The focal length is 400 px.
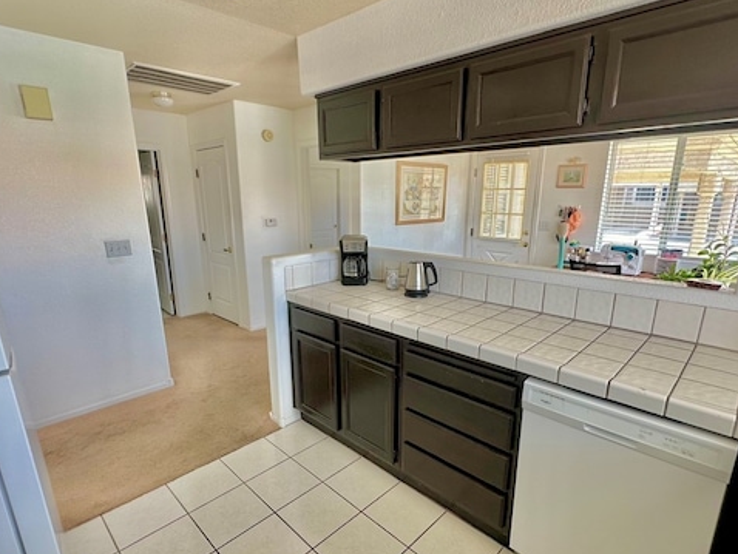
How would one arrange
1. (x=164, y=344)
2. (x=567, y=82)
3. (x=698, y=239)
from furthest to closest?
1. (x=698, y=239)
2. (x=164, y=344)
3. (x=567, y=82)

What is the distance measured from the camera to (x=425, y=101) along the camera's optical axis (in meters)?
2.05

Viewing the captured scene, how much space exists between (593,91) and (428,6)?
0.87 m

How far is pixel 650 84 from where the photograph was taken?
141cm

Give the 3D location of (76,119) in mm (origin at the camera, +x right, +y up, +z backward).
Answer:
(-1863, 992, -2659)

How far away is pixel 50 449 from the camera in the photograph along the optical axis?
2432mm

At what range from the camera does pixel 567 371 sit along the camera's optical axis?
4.49 feet

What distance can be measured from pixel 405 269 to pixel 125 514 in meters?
1.99

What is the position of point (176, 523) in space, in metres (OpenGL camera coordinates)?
(-0.92, -1.18, -1.86)

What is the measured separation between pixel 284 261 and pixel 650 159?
378 centimetres

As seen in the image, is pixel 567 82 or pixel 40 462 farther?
pixel 567 82

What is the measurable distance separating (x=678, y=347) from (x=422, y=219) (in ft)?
8.63

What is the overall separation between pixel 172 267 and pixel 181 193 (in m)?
0.88

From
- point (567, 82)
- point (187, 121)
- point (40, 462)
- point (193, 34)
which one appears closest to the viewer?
point (40, 462)

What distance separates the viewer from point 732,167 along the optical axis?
3.58m

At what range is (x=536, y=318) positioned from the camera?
1.96 meters

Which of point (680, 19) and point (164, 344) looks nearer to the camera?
point (680, 19)

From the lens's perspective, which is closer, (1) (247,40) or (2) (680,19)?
(2) (680,19)

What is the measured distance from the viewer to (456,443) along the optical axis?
5.78ft

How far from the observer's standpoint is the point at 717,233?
3694 mm

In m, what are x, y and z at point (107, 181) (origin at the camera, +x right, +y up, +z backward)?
(-1.78, 0.64, -2.82)

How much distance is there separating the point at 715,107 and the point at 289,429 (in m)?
2.60

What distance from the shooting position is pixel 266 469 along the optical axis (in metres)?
2.23
